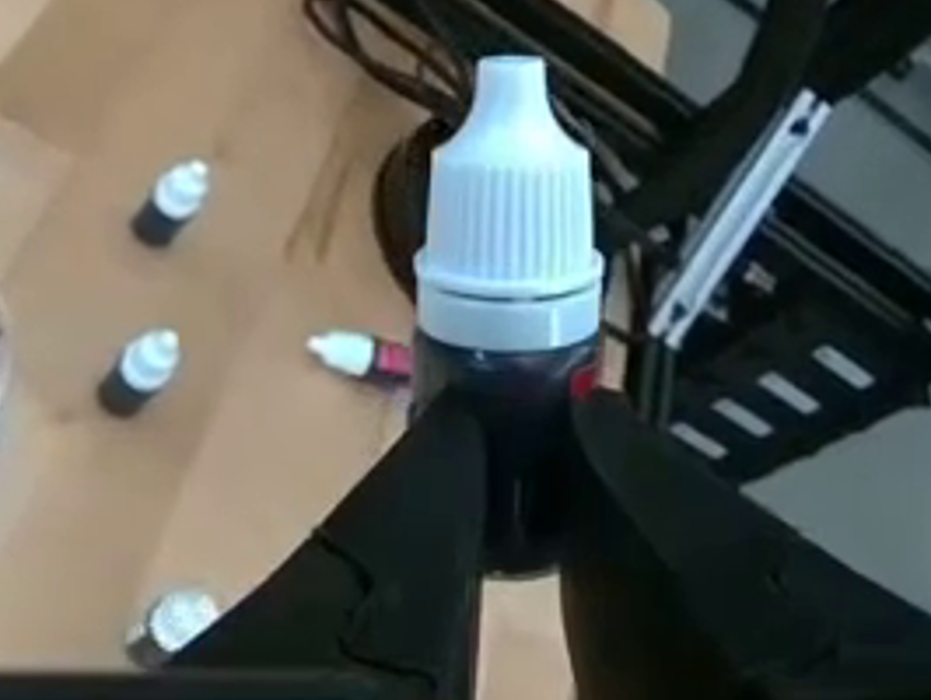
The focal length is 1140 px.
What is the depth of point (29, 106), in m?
0.470
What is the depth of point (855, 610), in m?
0.065
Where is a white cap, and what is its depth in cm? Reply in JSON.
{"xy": [509, 260], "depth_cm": 10.7}
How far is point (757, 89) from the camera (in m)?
0.455
